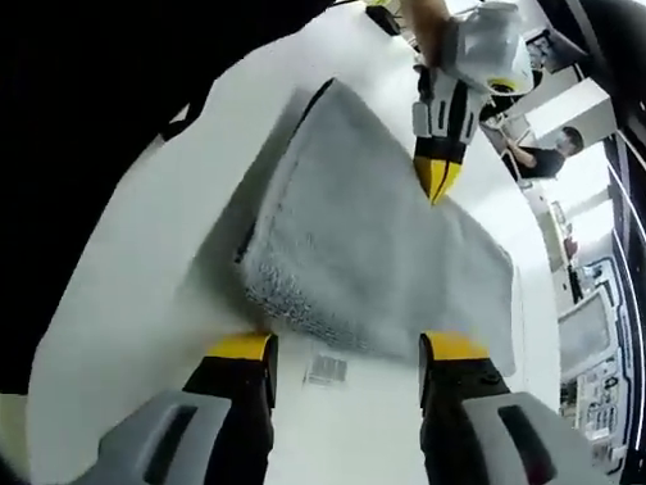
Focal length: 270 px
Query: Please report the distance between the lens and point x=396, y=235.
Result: 8.1 in
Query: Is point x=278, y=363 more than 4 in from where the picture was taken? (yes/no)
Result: yes
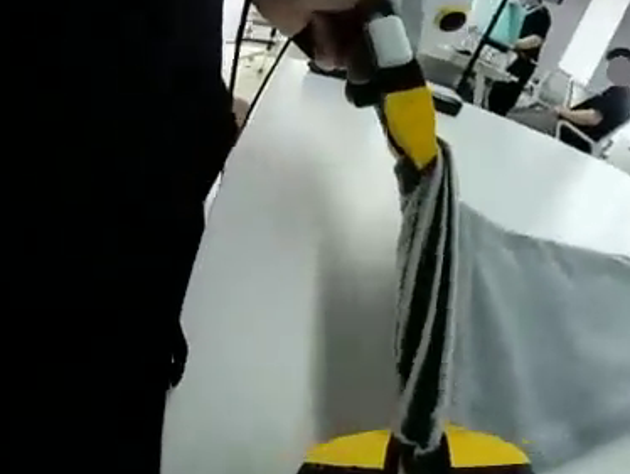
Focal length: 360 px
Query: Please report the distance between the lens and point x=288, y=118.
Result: 15.5 in
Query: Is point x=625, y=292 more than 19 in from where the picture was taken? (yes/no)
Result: no
